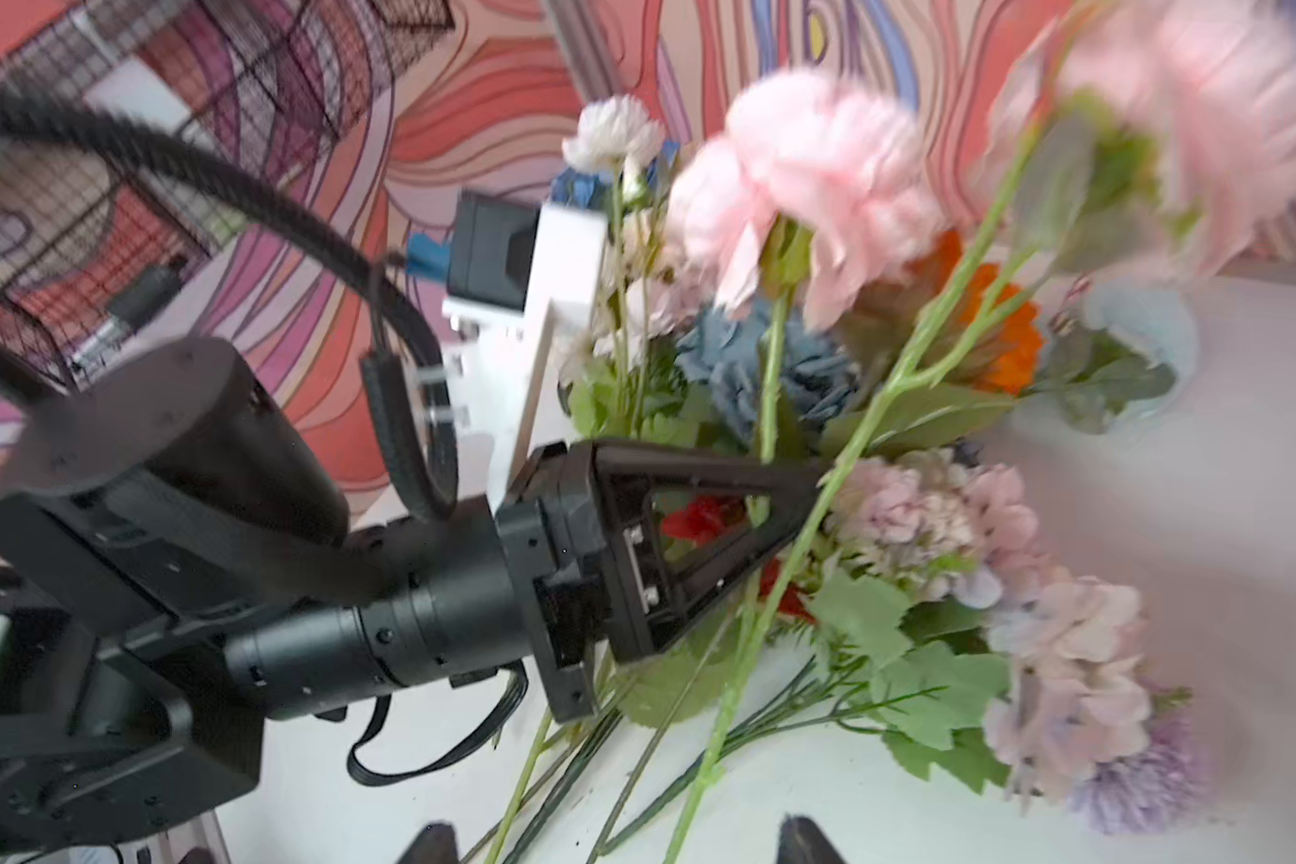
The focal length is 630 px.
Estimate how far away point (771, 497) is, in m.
0.219
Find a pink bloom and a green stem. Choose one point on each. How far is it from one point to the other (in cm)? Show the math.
Pink bloom: pixel (818, 151), depth ≈ 16.9 cm
Green stem: pixel (937, 312), depth ≈ 20.1 cm
Difference in the image plane ≈ 5.8 cm
Depth difference = 20.1 - 16.9 = 3.2 cm
Total distance = sqrt(difference in the image plane^2 + depth difference^2) = sqrt(5.8^2 + 3.2^2) = 6.6 cm
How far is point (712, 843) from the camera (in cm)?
34.3
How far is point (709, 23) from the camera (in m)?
0.578
